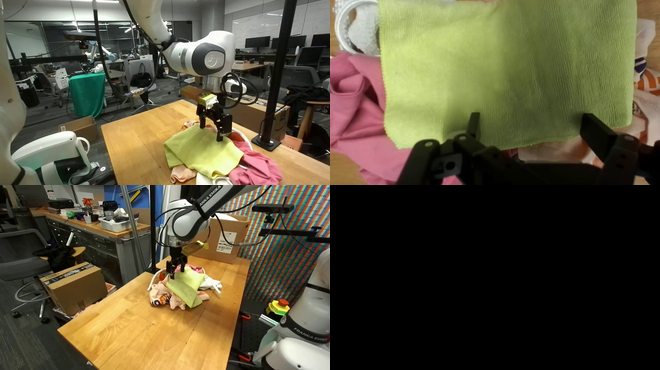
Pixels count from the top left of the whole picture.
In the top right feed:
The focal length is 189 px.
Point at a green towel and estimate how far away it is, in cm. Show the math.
Location: (505, 74)
Edge pixels: (382, 74), (633, 74)
Apparent span = 633 − 382 = 251 px
Real span ≈ 21.8 cm
Depth = focal length × real span / apparent span = 189 × 21.8 / 251 = 16.4 cm
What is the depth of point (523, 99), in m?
0.17
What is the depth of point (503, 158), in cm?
9.0
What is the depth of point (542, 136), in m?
0.16
